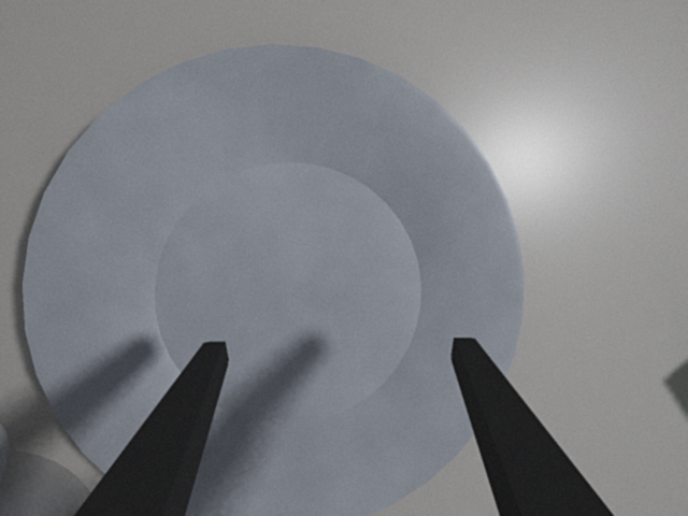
### Compute the depth of the plate at (282, 264) in camera coordinates.
0.187 m

### Between point (163, 299) and the plate at (282, 264), how far is it?
0.051 m

### Find the depth of point (163, 299).
0.181 m

